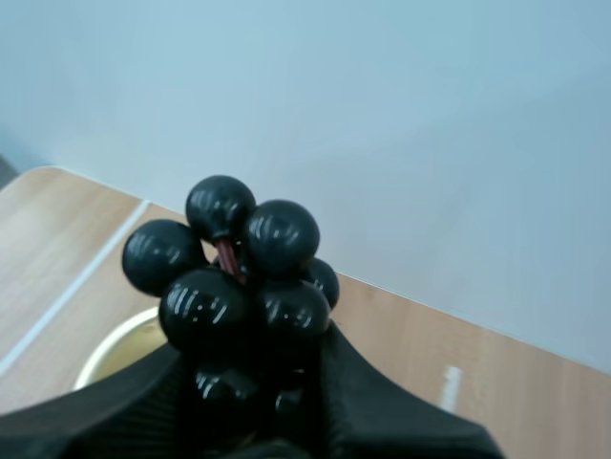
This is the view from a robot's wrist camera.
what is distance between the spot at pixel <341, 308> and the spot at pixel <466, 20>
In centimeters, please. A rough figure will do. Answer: They're about 32 centimeters apart.
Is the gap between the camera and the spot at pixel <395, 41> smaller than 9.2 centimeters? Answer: Nope.
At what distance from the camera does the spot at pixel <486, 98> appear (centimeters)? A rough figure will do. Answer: About 21 centimeters.
